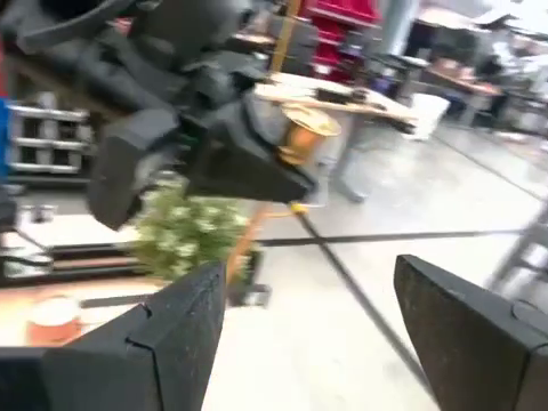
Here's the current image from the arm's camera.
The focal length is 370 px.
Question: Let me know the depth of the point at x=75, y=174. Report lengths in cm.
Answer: 212.0 cm

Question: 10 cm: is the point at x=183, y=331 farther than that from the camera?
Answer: no

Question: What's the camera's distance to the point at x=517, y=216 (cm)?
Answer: 373.4 cm

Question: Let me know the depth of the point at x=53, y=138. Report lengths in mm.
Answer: 2006 mm

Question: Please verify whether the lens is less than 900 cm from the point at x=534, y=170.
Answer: yes

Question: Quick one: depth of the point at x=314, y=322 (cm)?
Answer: 181.7 cm

